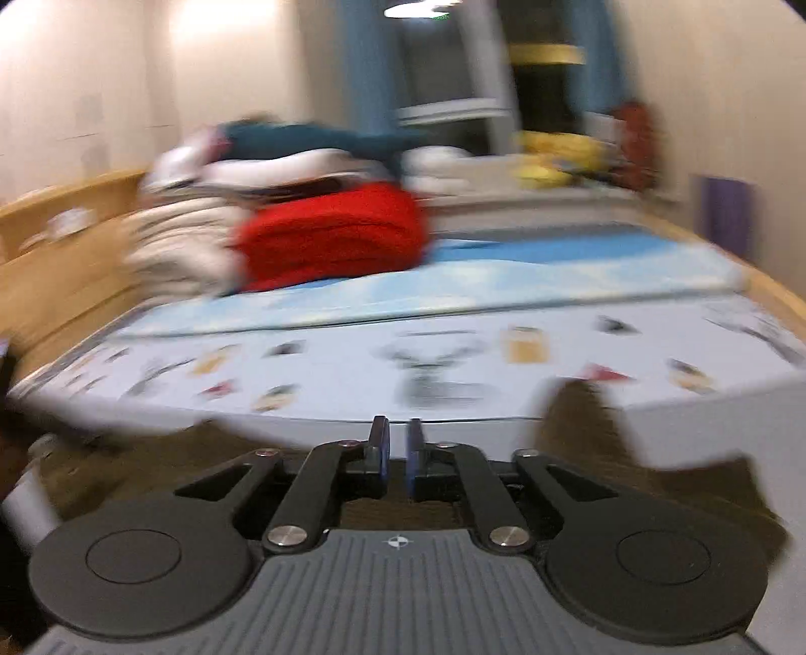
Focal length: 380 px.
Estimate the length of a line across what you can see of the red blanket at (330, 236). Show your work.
Actual span ~ 24.4 cm
Edges: (324, 195), (336, 277)
Apparent span = sqrt((336 - 324)**2 + (277 - 195)**2) = 83 px
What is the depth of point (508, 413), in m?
0.43
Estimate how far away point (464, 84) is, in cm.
189.9
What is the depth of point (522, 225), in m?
1.36
